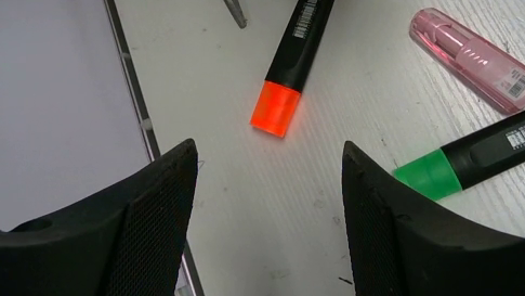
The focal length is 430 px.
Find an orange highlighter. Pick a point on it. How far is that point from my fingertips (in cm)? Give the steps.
Where the fingertips would meet: at (268, 151), depth ≈ 14.9 cm
Orange highlighter: at (292, 60), depth ≈ 28.6 cm
Forward = object depth − fingertip depth = 28.6 − 14.9 = 13.7 cm
Right of the fingertips ≈ 1.1 cm
Down from the fingertips ≈ -4.6 cm
Distance = √(forward² + right² + down²) = √(13.7² + 1.1² + (-4.6)²) = 14.5 cm
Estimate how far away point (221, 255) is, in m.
0.293
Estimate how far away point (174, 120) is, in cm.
32.2
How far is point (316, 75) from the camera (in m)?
0.293
